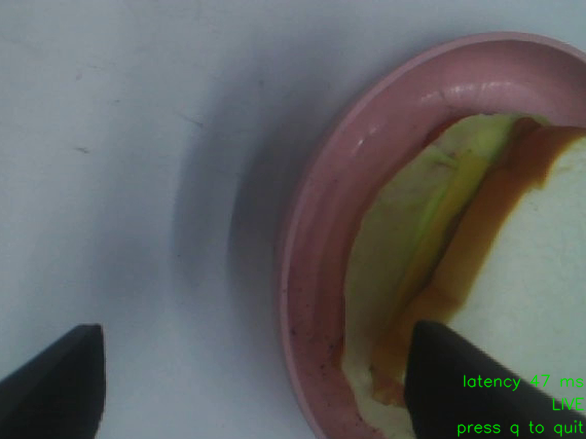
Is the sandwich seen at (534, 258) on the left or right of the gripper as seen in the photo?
Right, that's it.
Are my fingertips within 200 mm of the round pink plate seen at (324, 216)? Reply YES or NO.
YES
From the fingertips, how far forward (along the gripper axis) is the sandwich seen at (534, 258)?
Looks like 79 mm.
